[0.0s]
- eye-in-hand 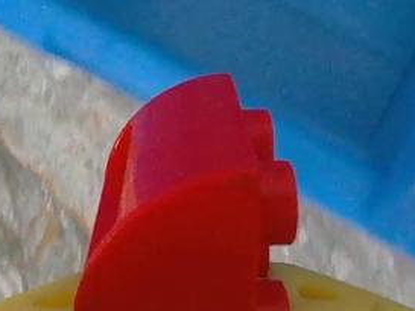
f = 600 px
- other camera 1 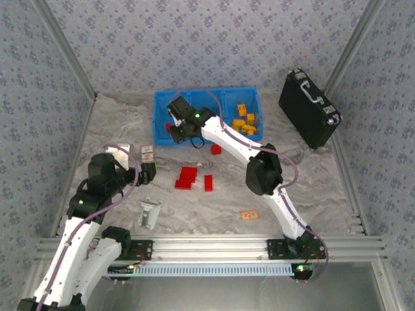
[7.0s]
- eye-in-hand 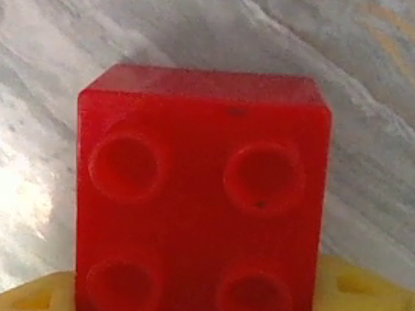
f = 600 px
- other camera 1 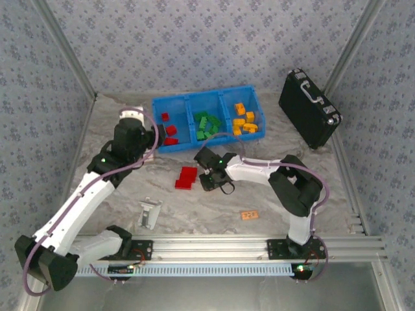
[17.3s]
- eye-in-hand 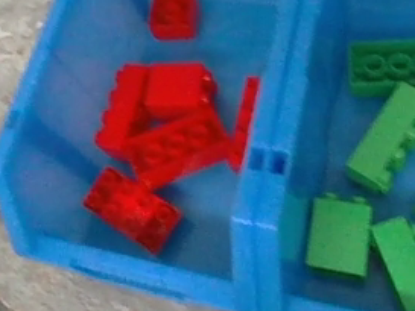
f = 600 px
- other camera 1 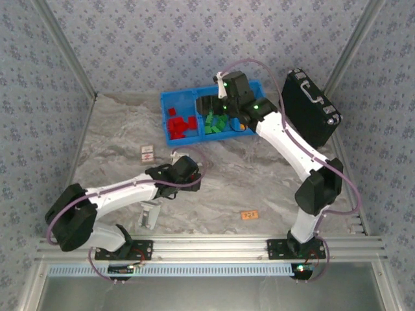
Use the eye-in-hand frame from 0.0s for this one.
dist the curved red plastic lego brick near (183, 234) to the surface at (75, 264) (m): 0.173
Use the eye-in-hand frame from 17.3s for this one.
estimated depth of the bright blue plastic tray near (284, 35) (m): 0.307
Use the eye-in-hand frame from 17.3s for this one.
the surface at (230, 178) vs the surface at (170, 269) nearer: surface at (170, 269)
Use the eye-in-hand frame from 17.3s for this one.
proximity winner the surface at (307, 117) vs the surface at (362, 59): surface at (307, 117)
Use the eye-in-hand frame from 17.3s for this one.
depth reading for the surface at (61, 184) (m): 0.379
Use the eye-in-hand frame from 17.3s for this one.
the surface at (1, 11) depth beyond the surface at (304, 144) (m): 0.202
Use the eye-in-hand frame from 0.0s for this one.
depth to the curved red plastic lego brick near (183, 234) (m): 0.063
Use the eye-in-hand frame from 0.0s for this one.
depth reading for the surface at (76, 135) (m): 0.224
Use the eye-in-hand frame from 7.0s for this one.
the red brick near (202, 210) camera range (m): 0.076
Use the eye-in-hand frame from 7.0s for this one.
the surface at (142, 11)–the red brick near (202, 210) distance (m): 0.033
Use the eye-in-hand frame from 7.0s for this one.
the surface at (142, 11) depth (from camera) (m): 0.089
